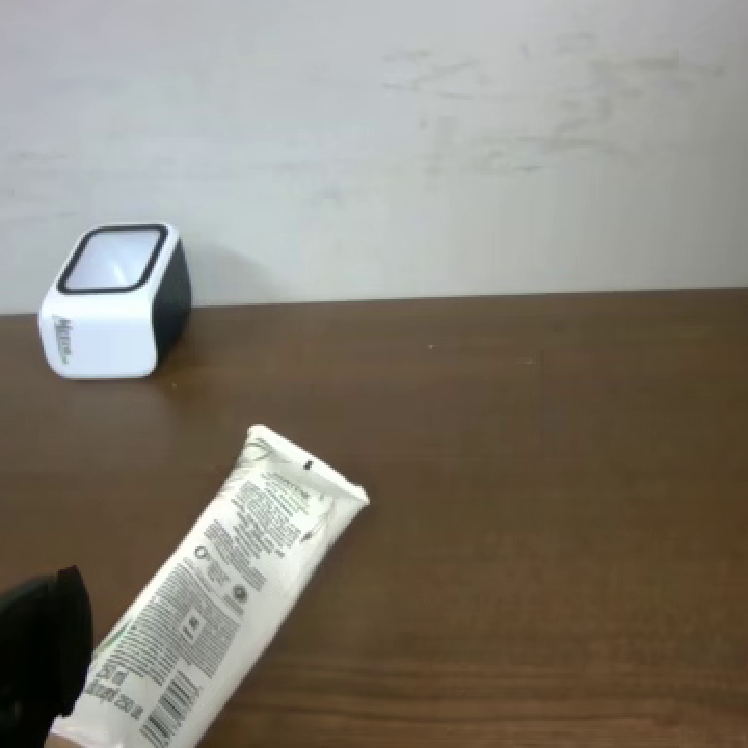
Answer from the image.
Prompt: Can you say whether moving the gripper left would take it away from the barcode?
A: Yes B: No
Response: B

Prompt: Horizontally, is the tube on the left of the gripper?
A: Yes B: No
Response: A

Prompt: Should the gripper move up or down in the image if it needs to get away from the tube?
A: up B: down
Response: A

